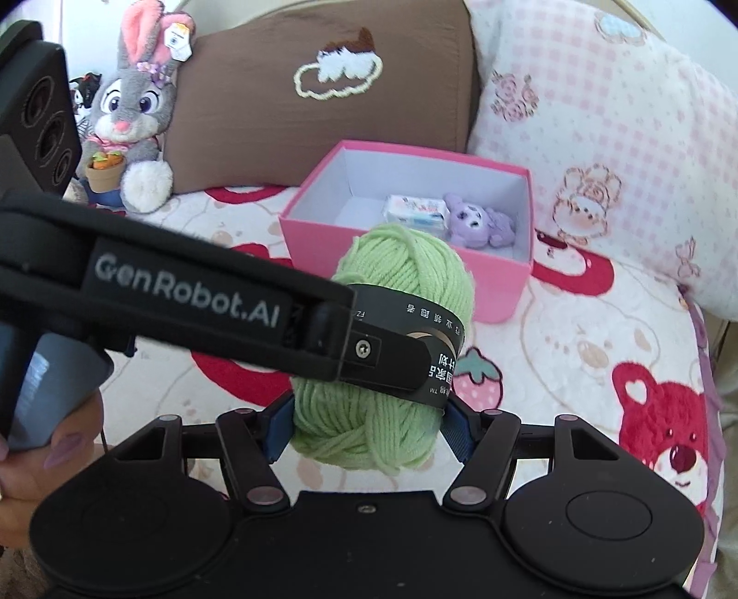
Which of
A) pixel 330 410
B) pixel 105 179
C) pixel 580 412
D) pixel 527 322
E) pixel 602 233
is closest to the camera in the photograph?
pixel 330 410

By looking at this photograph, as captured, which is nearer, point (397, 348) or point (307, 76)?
point (397, 348)

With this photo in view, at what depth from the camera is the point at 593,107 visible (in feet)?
1.065

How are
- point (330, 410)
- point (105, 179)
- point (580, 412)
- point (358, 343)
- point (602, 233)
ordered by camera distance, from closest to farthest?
point (358, 343), point (330, 410), point (580, 412), point (602, 233), point (105, 179)

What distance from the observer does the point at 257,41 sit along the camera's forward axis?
46.3 centimetres

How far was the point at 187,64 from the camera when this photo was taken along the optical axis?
0.517m

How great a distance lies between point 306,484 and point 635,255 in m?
0.577

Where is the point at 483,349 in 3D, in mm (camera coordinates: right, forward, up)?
(138, 386, -35)

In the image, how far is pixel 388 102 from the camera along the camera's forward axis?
0.434 meters

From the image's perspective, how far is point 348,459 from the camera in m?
0.118

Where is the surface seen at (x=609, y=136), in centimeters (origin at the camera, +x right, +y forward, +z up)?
(34.2, 33.9, 25.6)

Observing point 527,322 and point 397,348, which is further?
point 527,322

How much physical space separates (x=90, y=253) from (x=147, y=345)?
455 millimetres

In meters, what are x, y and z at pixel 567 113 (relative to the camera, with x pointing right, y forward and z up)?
(0.276, 0.348, 0.283)

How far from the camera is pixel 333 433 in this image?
117 mm

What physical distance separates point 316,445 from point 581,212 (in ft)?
1.673

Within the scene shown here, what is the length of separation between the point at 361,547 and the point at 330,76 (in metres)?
0.570

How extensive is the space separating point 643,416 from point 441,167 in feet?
1.444

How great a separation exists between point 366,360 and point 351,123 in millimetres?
491

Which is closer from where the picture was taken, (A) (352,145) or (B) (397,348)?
(B) (397,348)

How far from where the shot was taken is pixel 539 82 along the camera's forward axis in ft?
1.111

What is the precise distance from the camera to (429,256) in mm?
136

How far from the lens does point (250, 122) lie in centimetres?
51.6
